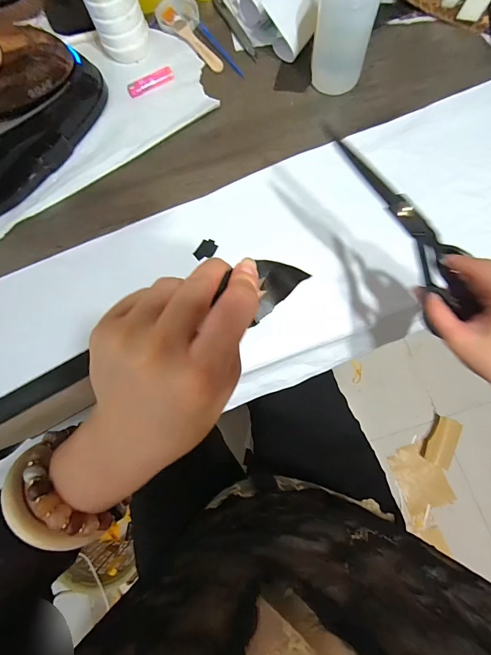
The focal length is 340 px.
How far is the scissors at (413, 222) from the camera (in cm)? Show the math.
Edge pixels: (325, 126), (481, 312)
Actual size across the view ≈ 23.3 cm
Apparent size = sqrt((481 - 325)^2 + (312 - 126)^2) = 243 px
Depth = focal length * actual size / apparent size = 340 * 23.3 / 243 = 32.6 cm
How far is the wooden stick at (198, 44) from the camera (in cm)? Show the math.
Edge pixels: (175, 21), (221, 72)
Actual size across the view ≈ 11.1 cm
Apparent size = sqrt((221 - 175)^2 + (72 - 21)^2) = 69 px
Depth = focal length * actual size / apparent size = 340 * 11.1 / 69 = 54.7 cm
